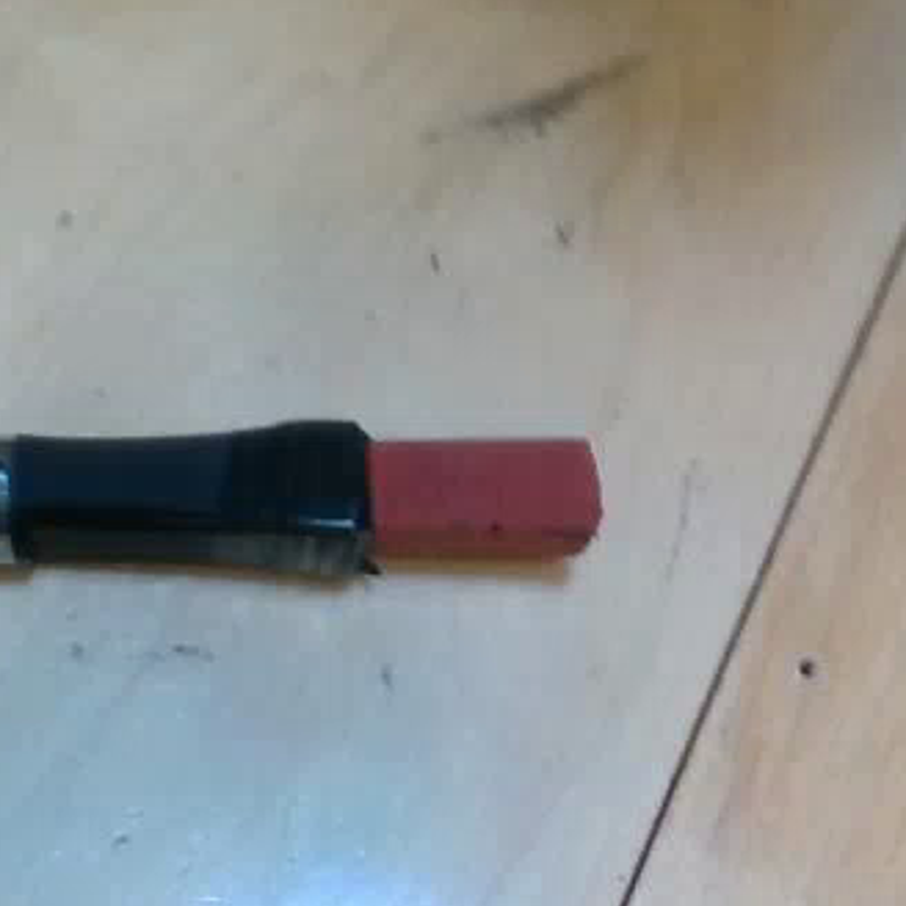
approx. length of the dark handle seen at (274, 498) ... 0.07 m
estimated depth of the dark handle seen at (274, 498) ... 0.33 m
